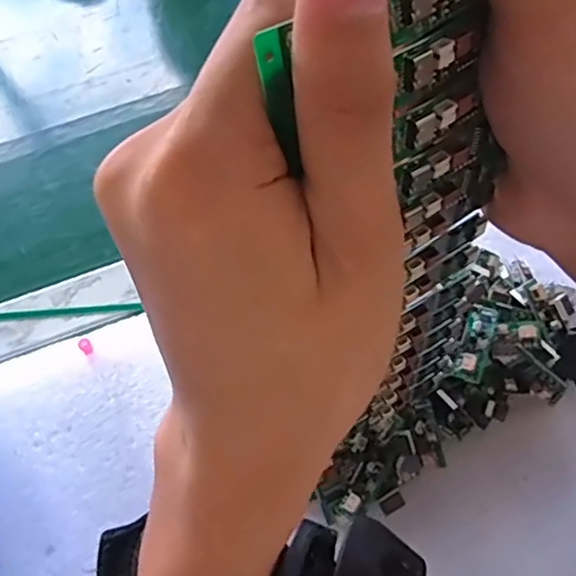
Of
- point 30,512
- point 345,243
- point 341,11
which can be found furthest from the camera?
point 30,512

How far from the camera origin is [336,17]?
0.334 feet

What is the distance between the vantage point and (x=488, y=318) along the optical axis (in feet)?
1.011

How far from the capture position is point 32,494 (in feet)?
1.151

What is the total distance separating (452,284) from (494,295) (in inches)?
4.24

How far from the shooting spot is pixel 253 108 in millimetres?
118

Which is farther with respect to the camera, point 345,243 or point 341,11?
point 345,243

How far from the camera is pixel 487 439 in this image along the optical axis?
323 mm

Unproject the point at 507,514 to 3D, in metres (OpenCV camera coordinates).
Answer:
(0.114, 0.115, 0.319)

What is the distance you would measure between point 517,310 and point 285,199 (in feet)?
0.778

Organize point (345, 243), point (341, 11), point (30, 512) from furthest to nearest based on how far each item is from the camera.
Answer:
1. point (30, 512)
2. point (345, 243)
3. point (341, 11)

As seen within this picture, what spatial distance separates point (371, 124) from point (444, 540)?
0.269m

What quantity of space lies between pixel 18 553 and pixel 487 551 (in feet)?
0.786

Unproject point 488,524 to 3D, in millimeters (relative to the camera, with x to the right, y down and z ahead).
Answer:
(105, 121, 320)

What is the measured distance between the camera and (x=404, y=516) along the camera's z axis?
318 millimetres

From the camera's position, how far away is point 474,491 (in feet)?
1.056

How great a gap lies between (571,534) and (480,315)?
0.391ft

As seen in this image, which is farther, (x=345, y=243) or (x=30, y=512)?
(x=30, y=512)

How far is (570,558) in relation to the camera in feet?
1.022

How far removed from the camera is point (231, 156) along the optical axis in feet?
0.380

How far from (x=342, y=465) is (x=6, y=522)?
0.180 metres

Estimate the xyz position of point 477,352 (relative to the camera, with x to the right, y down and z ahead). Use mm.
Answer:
(96, 31, 303)
